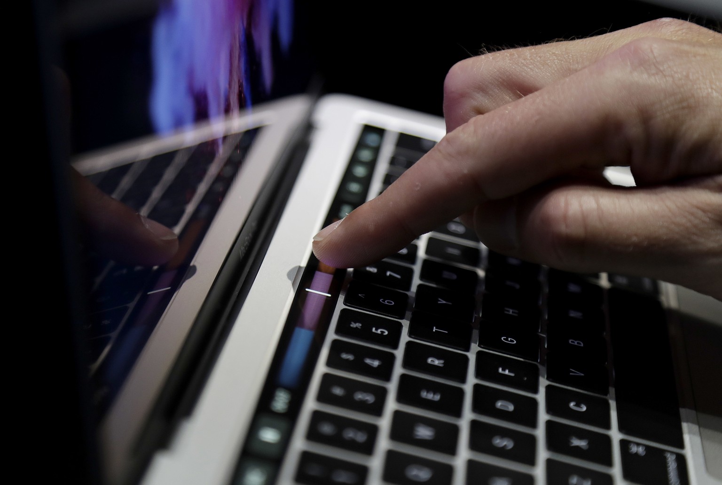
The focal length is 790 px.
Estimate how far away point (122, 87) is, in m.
0.160
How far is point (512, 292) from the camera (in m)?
0.229
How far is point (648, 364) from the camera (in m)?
0.218
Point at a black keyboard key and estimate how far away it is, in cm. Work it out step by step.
Location: (643, 369)
Opposite edges: (627, 291), (658, 441)
Apparent size = √((658 - 627)² + (441 - 291)²) = 153 px
Physical size ≈ 4.2 cm
Depth = focal length · physical size / apparent size = 790 · 4.2 / 153 = 21.7 cm
